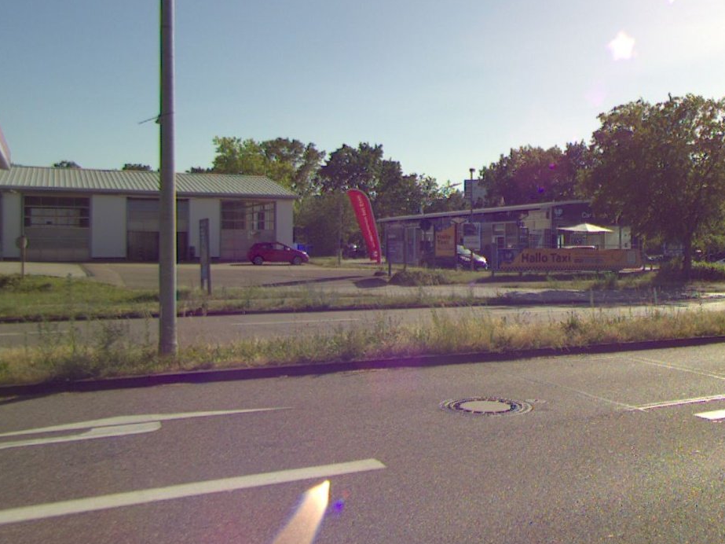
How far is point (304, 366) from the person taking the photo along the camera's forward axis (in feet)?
29.1

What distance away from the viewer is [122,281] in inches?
1151

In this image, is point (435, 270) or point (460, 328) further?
point (435, 270)

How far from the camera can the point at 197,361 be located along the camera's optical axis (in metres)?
8.65

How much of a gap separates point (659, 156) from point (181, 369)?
28.7 meters

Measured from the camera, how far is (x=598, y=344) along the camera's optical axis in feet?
33.7

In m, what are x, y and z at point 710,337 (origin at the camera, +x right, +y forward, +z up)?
(5.16, 10.89, -0.96)

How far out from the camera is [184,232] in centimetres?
5705

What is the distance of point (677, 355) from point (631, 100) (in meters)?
25.0

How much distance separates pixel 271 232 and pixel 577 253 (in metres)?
28.0

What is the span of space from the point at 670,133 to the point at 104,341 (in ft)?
97.0

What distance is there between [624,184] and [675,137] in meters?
3.71

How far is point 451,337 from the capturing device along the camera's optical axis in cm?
980

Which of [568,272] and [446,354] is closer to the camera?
[446,354]

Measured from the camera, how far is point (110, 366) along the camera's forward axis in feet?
27.5

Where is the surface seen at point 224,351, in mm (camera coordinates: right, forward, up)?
(-1478, 9035, -829)

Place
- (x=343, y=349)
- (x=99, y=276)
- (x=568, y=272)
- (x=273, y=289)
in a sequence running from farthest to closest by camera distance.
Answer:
(x=568, y=272) → (x=99, y=276) → (x=273, y=289) → (x=343, y=349)

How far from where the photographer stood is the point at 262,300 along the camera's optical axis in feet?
71.7

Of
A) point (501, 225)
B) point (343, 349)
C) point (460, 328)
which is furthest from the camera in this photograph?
point (501, 225)

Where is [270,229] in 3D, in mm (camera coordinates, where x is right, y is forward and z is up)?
(-6469, 59019, 3016)

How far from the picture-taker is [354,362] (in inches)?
357

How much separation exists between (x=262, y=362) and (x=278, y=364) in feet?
0.56

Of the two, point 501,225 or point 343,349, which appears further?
point 501,225
